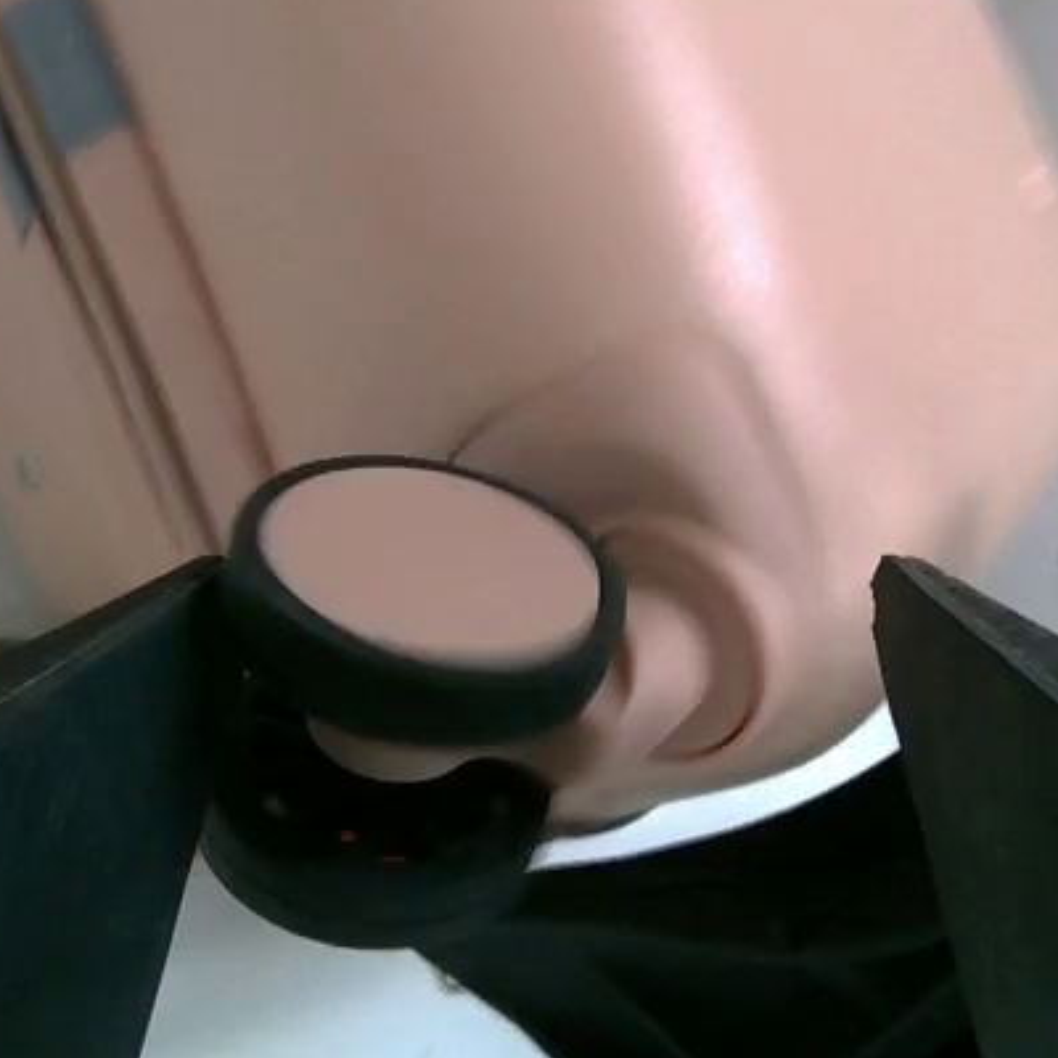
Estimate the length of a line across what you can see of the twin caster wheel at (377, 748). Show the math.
Actual span: about 6.9 cm
Endpoints: (321, 937), (462, 468)
Span in the image = sqrt((462 - 321)^2 + (937 - 468)^2) = 490 px
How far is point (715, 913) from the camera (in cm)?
20.8
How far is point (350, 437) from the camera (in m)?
0.196
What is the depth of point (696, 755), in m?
0.183
